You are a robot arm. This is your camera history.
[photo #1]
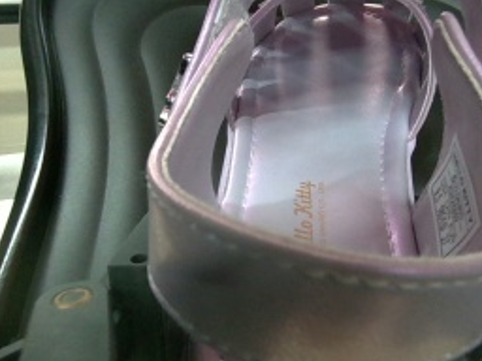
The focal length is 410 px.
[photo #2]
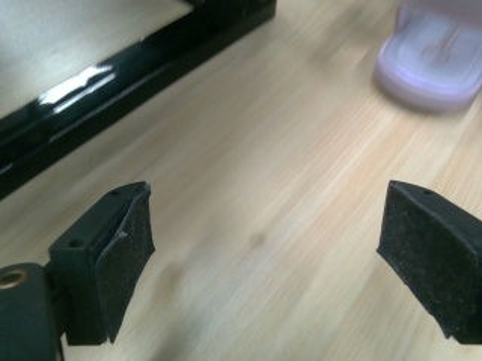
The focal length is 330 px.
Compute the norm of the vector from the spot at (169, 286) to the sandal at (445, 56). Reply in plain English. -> Going straight from the spot at (169, 286) to the sandal at (445, 56) covers 0.192 m.
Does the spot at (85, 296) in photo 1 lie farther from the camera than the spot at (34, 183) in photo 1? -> no
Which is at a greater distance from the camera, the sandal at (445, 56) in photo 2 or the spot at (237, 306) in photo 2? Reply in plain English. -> Of the sandal at (445, 56) in photo 2 and the spot at (237, 306) in photo 2, the camera is farther from the sandal at (445, 56) in photo 2.
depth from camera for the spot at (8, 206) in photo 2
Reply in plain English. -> The photo places the spot at (8, 206) in photo 2 at a depth of 0.136 m.
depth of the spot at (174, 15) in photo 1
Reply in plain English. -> The spot at (174, 15) in photo 1 appears at a camera distance of 0.217 m.
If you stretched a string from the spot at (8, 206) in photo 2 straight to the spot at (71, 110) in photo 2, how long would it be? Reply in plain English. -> Taking depth into account, the spot at (8, 206) in photo 2 and the spot at (71, 110) in photo 2 are 0.050 m apart.
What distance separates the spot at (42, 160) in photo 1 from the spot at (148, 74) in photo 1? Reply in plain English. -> As the crow flies, the spot at (42, 160) in photo 1 to the spot at (148, 74) in photo 1 is 0.066 m.
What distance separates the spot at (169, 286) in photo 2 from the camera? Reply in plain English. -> In camera coordinates, the spot at (169, 286) in photo 2 has a depth of 0.122 m.
